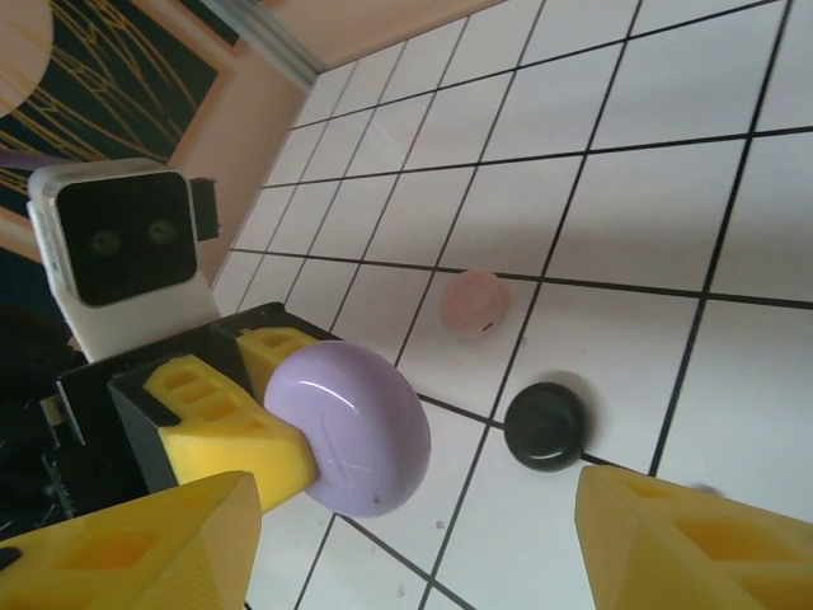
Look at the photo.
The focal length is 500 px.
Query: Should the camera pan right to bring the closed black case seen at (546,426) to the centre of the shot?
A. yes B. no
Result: A.
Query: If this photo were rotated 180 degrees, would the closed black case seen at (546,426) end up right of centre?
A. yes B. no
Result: B.
